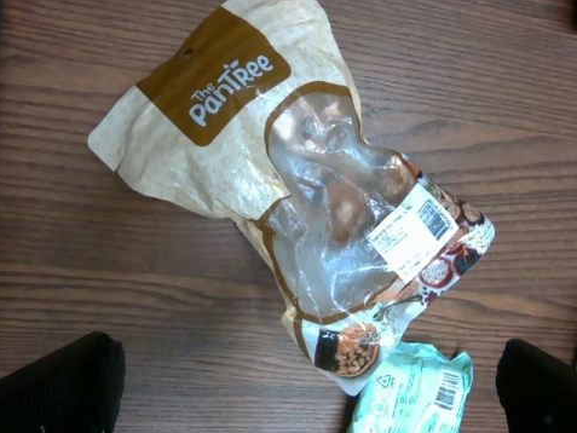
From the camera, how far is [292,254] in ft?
0.720

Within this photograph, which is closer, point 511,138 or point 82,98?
point 82,98

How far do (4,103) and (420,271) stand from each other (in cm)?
26.2

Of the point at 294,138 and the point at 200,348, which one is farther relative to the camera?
the point at 200,348

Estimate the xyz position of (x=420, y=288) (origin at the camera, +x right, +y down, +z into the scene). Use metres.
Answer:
(0.081, 0.044, 0.236)

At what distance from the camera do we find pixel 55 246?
0.788 feet

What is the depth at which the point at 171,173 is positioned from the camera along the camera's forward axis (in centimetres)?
21.0

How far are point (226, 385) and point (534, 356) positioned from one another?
21.8cm

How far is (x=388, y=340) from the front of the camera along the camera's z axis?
235 mm

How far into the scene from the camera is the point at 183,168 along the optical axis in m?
0.207

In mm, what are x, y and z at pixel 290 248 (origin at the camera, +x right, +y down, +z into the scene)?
(2, 18, 219)

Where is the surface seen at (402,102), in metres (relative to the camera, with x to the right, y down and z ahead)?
(0.077, -0.077, 0.261)

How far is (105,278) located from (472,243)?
0.229 m

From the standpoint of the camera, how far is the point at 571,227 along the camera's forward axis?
284 mm

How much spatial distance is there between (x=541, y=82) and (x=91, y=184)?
1.022 ft

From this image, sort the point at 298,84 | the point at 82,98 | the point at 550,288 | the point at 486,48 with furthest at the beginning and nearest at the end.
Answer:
the point at 550,288 → the point at 486,48 → the point at 82,98 → the point at 298,84

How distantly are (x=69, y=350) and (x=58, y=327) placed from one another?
190 mm

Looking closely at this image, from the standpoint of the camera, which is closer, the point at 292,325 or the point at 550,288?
the point at 292,325

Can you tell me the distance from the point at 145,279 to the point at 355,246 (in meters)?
0.131

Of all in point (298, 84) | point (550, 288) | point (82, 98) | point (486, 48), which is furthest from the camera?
point (550, 288)

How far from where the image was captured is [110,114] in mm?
226

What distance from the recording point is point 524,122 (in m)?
0.273

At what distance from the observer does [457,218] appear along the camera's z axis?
9.33 inches
